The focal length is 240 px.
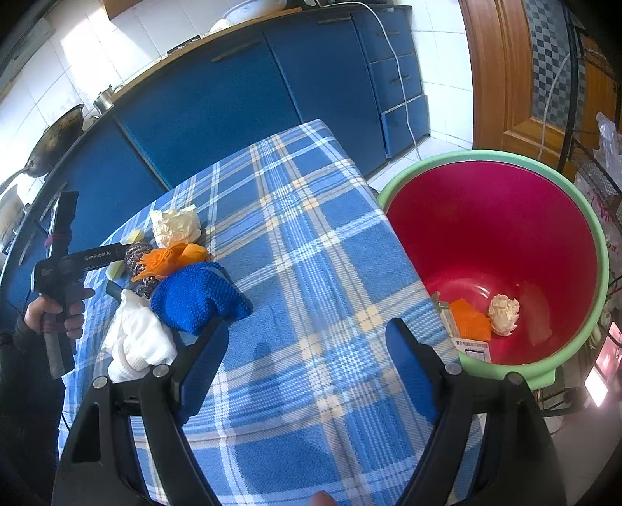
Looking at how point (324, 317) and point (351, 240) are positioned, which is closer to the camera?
point (324, 317)

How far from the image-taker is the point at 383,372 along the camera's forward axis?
10.7 cm

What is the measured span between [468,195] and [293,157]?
225 mm

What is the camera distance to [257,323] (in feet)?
0.501

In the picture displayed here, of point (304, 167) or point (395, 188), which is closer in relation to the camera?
point (395, 188)

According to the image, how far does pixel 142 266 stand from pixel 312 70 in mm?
761

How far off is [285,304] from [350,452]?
10.0 centimetres

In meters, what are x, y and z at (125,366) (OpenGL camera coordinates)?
(-0.138, -0.082, -0.127)

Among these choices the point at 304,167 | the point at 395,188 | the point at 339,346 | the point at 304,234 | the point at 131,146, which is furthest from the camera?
the point at 131,146

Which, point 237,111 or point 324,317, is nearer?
point 324,317

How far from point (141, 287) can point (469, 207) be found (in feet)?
1.310

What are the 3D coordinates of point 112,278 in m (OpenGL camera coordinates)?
(-0.281, -0.030, -0.256)

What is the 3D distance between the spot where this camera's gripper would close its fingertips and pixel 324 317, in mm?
13

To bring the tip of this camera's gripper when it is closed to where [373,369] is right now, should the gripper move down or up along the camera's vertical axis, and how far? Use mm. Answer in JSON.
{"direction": "down", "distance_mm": 21}

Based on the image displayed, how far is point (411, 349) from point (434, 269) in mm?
311

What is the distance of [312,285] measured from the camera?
0.511 ft

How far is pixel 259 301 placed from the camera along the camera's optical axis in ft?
0.535

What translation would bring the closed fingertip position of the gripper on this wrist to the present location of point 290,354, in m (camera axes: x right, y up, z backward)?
(-0.012, -0.020, -0.003)

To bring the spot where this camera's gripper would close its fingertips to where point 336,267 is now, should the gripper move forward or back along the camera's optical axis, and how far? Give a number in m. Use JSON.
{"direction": "forward", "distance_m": 0.028}

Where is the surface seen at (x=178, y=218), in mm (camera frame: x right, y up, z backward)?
(-118, 36, -193)

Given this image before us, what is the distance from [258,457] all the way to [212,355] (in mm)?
71

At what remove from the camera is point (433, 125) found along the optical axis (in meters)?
1.049

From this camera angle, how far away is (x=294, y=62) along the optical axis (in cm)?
55.7

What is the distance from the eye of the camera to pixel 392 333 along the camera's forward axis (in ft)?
0.330

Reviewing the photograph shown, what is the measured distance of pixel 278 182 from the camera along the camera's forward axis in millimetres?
245

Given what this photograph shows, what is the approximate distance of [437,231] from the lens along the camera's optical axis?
28.9cm

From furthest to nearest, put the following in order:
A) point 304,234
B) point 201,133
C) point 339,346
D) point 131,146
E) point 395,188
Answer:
point 201,133 > point 131,146 > point 395,188 > point 304,234 > point 339,346
